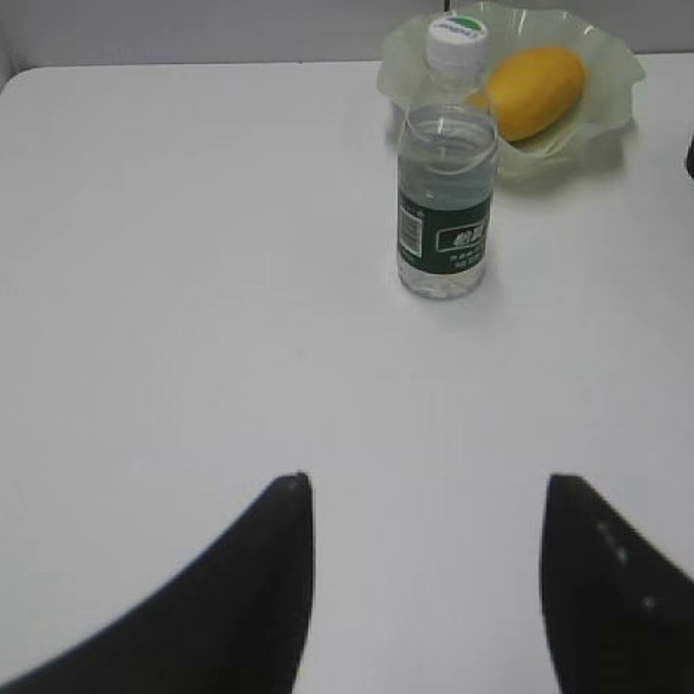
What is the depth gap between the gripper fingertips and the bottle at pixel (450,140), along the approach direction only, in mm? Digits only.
316
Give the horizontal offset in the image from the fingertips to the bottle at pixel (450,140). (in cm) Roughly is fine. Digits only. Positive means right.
2
